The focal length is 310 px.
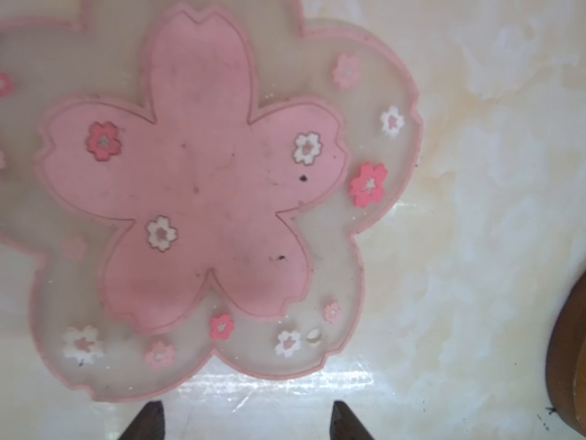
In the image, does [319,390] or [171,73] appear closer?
[171,73]

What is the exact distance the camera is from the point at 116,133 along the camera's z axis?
92 millimetres

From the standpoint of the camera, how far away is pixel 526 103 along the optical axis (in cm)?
13.7

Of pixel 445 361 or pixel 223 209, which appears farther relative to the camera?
pixel 445 361

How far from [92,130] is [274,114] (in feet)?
0.191

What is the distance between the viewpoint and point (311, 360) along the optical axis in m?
0.129

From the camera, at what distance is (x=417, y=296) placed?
0.139 meters

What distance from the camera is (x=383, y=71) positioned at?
11.7cm

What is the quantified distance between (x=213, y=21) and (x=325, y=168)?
0.187 ft

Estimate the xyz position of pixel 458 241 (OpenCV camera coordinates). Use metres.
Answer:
(0.067, 0.009, 0.140)

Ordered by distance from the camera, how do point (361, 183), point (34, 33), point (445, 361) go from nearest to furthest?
point (34, 33) < point (361, 183) < point (445, 361)

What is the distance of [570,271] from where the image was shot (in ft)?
0.530

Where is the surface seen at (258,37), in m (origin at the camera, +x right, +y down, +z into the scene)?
(-0.012, -0.054, 0.102)

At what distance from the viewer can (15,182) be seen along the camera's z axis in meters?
0.085

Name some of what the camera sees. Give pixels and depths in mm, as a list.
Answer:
- pink coaster [192,181]: 102 mm

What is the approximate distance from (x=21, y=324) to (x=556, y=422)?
25.4 centimetres

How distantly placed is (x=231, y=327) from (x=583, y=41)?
169mm

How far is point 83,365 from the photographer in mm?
100
